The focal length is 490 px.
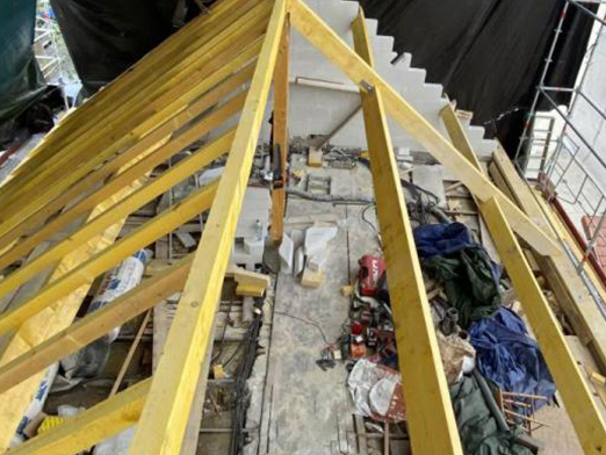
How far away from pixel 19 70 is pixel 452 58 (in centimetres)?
575

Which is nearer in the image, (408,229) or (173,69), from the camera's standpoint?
(408,229)

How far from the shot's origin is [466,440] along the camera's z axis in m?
4.23

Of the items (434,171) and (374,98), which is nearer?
(374,98)

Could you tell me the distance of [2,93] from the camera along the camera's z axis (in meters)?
6.00

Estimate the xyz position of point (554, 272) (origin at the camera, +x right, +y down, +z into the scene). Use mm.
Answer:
(3005, 528, 5719)

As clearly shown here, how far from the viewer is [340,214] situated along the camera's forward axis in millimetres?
6426

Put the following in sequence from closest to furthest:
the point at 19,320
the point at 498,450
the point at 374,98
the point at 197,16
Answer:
the point at 19,320, the point at 374,98, the point at 498,450, the point at 197,16

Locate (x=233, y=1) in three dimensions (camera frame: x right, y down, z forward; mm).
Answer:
(-768, -2535, 5368)

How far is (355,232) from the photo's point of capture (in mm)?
6211

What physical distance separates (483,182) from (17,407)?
2.94 meters

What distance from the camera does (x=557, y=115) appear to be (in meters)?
7.21

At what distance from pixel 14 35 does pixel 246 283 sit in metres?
4.01

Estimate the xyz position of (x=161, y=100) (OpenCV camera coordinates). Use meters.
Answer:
(-1.04, -0.95, 3.67)

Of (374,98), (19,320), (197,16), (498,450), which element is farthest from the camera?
(197,16)

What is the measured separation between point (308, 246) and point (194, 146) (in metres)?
2.39

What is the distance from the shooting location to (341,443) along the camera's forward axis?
432 centimetres

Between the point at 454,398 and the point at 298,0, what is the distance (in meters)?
3.66

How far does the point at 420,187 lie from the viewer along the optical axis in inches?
272

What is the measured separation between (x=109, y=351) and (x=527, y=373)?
390cm

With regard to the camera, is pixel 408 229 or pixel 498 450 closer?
pixel 408 229

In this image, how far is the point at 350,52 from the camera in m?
3.37

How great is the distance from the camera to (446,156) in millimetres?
3413
